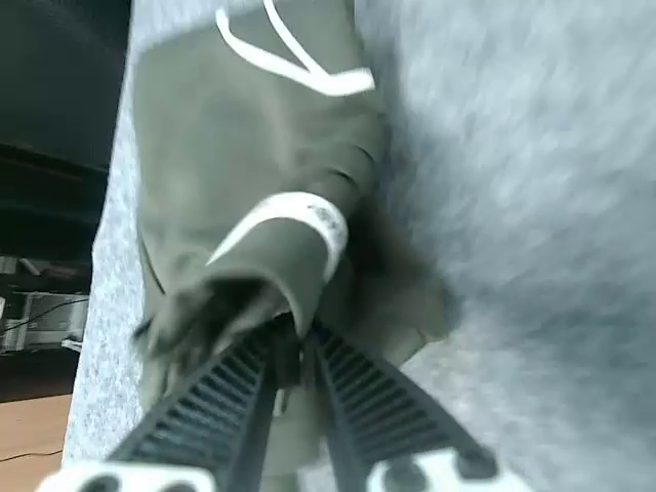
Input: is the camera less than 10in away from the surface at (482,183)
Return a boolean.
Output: True
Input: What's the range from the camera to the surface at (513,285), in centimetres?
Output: 14.5cm
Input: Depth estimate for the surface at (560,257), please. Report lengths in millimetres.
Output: 138mm
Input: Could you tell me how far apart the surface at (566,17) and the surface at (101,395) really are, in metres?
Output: 0.279m
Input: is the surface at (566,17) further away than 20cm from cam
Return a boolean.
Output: False
